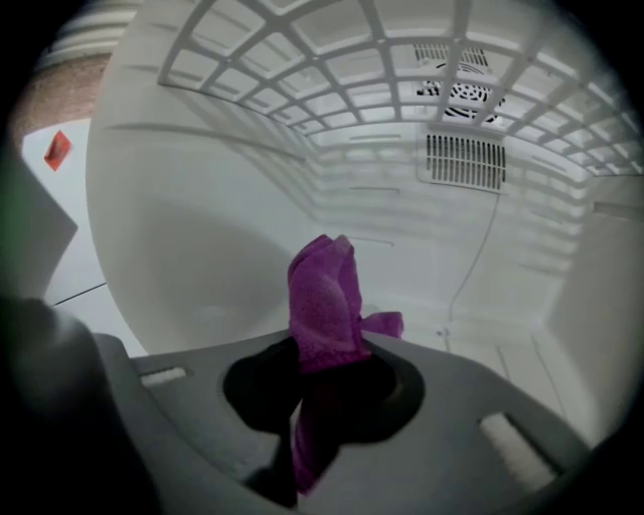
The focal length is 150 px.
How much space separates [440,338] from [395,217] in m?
0.131

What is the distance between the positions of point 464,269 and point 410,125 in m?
0.161

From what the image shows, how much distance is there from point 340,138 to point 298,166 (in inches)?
2.40

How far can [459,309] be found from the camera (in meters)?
0.140

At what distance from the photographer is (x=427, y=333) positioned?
126 mm

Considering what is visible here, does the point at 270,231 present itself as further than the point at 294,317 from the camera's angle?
Yes

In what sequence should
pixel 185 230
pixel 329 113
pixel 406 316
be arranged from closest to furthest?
pixel 185 230 < pixel 329 113 < pixel 406 316

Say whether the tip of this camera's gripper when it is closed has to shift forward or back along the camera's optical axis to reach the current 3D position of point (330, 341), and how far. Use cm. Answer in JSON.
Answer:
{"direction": "back", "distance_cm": 2.9}

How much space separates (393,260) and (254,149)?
0.572 feet

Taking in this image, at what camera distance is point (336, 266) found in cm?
10.2

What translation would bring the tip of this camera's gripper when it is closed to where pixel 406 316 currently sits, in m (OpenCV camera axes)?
(0.094, 0.014, 0.045)

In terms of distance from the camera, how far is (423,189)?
132mm

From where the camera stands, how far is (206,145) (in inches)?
2.70

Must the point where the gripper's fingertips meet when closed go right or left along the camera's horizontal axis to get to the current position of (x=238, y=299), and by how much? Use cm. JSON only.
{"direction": "left", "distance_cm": 6.4}

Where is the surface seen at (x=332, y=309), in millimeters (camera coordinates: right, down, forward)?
(3, 31, 84)

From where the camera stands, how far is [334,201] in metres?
0.177

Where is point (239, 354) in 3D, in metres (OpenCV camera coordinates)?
(-0.045, 0.051, 0.064)

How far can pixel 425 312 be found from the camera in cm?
15.3

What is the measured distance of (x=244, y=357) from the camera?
0.062 m

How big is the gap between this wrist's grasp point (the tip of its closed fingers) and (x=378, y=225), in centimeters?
12.2

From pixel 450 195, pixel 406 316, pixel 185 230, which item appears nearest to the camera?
pixel 185 230

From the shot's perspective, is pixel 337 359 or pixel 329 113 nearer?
pixel 337 359

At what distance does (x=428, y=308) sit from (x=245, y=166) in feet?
0.753

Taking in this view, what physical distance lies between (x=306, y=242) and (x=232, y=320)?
0.116 m

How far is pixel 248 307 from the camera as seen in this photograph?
0.119 metres

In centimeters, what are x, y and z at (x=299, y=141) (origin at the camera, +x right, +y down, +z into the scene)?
(-3.0, -12.2, 13.9)

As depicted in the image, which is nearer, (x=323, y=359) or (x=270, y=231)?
(x=323, y=359)
